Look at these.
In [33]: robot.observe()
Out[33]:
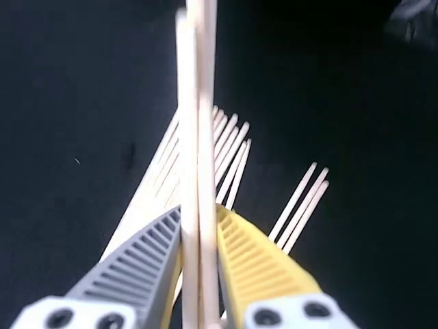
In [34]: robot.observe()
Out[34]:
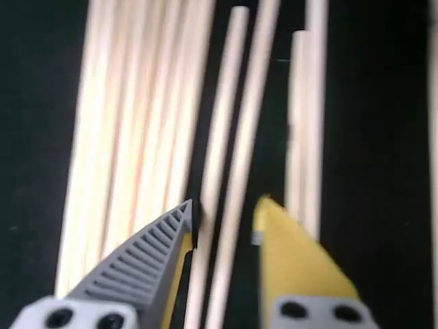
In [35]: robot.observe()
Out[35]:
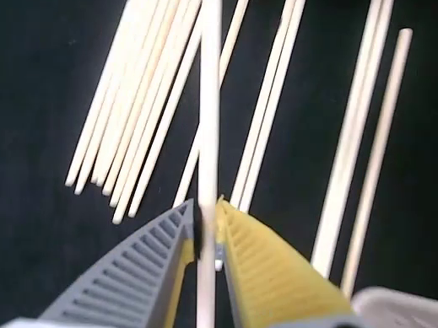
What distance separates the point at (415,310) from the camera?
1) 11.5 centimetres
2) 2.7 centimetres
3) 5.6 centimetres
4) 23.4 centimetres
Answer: 4) 23.4 centimetres
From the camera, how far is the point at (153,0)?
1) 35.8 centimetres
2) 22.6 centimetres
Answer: 2) 22.6 centimetres
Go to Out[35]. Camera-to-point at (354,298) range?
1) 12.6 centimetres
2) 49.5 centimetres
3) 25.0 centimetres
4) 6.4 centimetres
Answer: 3) 25.0 centimetres
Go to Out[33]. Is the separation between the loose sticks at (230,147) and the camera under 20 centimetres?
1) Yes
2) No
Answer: 2) No
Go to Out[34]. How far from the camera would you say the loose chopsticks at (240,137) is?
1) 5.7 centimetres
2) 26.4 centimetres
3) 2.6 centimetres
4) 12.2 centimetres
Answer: 4) 12.2 centimetres
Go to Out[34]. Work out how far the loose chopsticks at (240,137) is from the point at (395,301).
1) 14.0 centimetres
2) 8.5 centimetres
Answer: 2) 8.5 centimetres
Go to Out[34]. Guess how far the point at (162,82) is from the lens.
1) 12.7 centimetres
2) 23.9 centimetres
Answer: 1) 12.7 centimetres
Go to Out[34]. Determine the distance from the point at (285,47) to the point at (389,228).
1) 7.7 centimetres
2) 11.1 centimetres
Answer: 1) 7.7 centimetres
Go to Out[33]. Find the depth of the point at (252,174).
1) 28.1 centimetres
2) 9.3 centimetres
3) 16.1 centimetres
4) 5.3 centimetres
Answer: 1) 28.1 centimetres
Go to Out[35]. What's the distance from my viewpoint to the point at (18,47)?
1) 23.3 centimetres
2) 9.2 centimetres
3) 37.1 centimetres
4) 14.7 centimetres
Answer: 1) 23.3 centimetres
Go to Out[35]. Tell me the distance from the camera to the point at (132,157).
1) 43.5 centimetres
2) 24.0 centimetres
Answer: 2) 24.0 centimetres
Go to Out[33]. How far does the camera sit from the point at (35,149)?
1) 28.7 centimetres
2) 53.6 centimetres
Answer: 1) 28.7 centimetres
